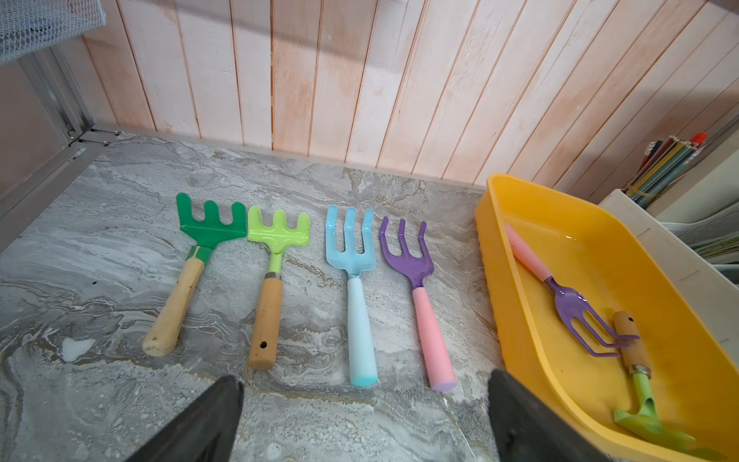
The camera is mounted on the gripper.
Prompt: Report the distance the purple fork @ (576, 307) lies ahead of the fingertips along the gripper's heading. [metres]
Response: 0.205 m

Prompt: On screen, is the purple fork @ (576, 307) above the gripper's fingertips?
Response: yes

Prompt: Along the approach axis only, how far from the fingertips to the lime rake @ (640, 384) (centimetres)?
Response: 12.8 cm

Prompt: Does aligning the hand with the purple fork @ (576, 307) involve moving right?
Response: yes

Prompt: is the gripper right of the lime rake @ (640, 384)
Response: no

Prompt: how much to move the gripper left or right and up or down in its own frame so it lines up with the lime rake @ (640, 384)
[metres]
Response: 0.316 m right and 0.184 m down

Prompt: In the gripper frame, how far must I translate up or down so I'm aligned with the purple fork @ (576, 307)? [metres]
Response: 0.147 m down

